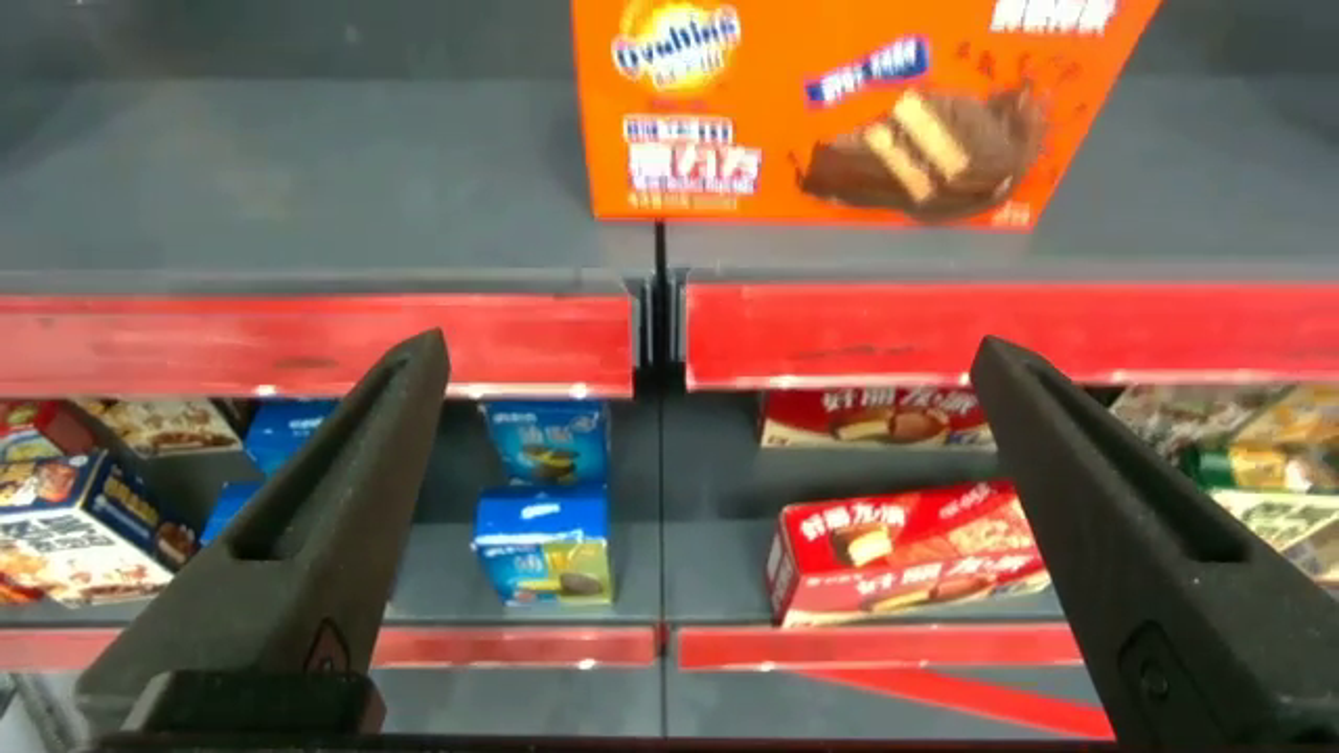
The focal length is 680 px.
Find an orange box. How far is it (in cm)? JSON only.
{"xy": [858, 105], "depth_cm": 24.6}
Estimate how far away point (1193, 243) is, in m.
0.28
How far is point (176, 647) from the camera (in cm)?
6.6
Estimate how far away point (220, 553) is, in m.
0.08
